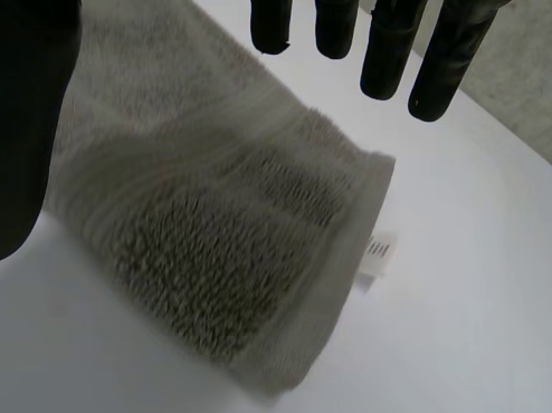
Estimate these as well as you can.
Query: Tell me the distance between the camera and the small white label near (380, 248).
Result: The depth is 25.1 cm.
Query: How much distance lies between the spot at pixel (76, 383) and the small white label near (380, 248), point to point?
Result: Approximately 17.3 cm.
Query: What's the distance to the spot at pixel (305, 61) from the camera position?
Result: About 36.5 cm.
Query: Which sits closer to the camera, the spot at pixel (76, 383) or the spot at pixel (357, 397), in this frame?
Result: That would be the spot at pixel (76, 383).
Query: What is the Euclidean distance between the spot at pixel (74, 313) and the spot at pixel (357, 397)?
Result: My estimate is 11.5 cm.
